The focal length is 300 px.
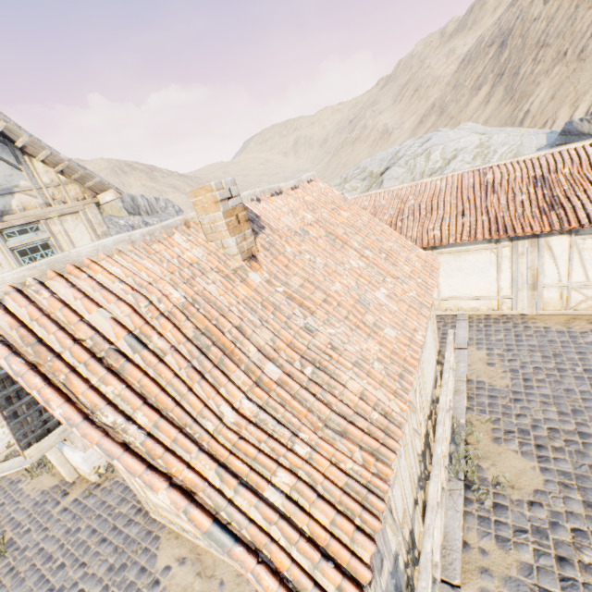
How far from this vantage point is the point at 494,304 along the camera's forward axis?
1008 cm

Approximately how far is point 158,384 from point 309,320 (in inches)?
86.2

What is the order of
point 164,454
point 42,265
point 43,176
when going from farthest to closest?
point 43,176
point 42,265
point 164,454

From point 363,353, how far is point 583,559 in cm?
440

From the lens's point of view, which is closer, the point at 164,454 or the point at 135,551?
the point at 164,454

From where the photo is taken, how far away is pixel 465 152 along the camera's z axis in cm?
1966

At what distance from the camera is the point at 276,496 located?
2619mm

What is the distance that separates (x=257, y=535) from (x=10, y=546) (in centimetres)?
917

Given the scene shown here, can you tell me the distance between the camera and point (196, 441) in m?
2.67

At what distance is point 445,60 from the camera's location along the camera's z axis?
7662cm

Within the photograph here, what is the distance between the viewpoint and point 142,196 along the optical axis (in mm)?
48125

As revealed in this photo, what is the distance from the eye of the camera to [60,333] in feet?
9.06

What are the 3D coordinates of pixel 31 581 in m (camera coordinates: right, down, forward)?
(-5.59, 6.04, 6.26)

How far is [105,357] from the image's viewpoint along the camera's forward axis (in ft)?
9.34

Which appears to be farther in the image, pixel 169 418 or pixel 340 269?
pixel 340 269

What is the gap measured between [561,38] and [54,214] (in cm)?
5537

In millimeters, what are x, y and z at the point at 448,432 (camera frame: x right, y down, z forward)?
(3225, 2892, 6273)

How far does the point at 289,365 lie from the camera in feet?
11.9

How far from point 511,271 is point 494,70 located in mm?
54838

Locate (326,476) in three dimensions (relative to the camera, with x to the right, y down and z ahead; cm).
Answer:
(30, 178, 291)

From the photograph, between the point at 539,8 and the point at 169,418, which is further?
the point at 539,8

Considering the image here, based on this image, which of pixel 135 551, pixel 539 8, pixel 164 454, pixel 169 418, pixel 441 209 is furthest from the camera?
pixel 539 8

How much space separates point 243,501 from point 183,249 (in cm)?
319
